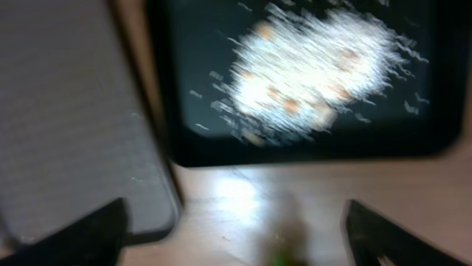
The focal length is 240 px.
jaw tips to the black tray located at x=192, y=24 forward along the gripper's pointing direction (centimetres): 20
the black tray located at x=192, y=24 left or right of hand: left
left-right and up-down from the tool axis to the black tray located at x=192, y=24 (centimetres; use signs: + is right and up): -4, 7
